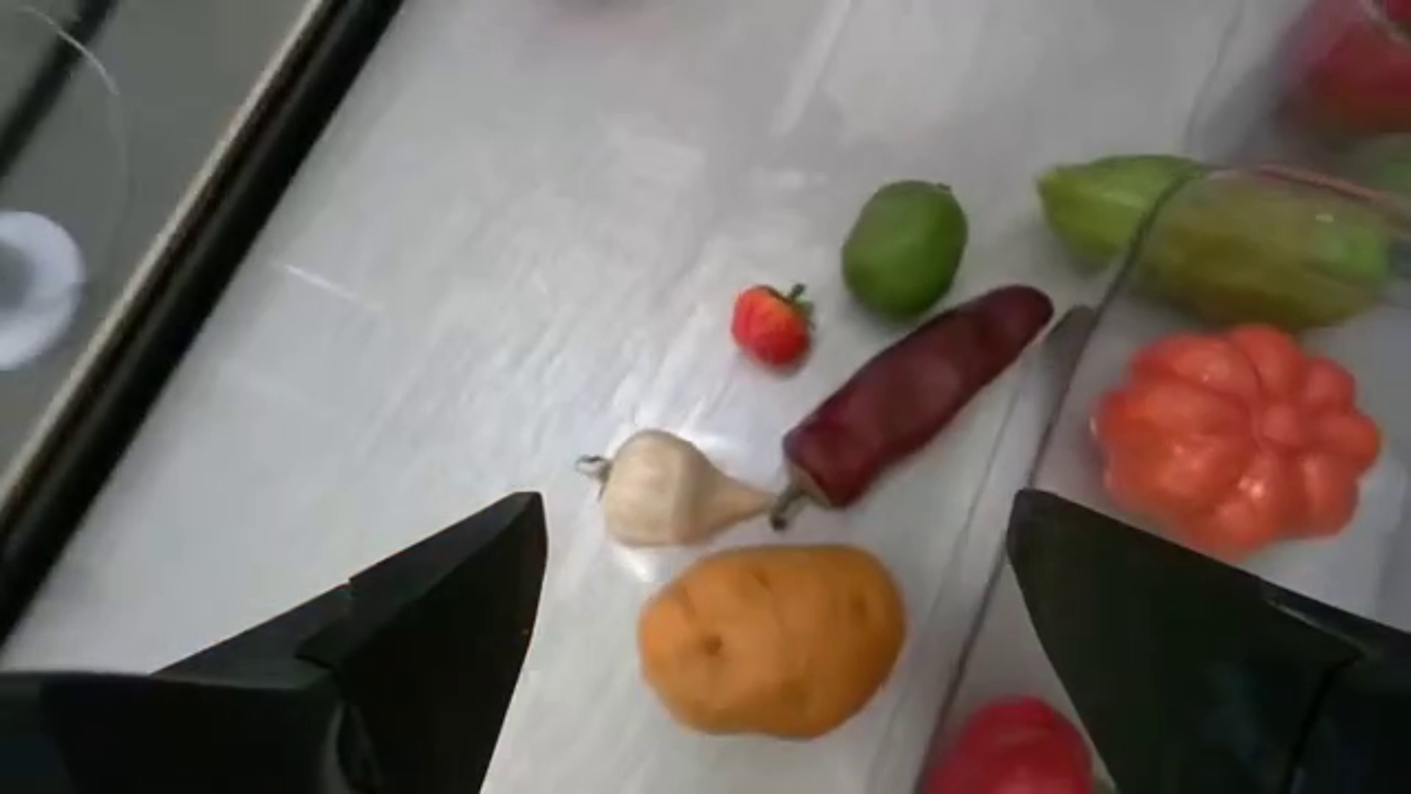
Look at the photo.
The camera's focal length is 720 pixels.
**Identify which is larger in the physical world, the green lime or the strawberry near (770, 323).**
The green lime

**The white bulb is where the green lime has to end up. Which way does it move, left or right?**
Left

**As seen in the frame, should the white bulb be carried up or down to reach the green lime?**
Up

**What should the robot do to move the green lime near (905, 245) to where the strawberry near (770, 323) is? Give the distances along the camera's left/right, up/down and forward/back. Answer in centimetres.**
4.9 centimetres to the left, 2.7 centimetres down and 1.3 centimetres forward

